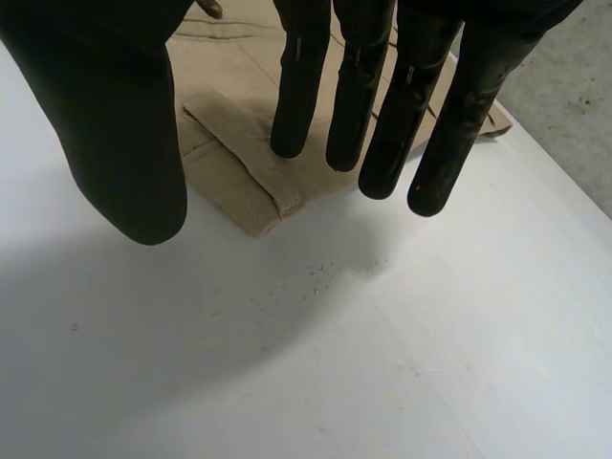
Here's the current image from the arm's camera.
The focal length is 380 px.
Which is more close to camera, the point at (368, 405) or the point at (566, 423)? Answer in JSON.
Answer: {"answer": "point at (368, 405)"}
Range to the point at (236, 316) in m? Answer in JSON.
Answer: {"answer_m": 0.120}
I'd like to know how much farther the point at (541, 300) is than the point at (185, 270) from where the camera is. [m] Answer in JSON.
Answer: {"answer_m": 0.107}
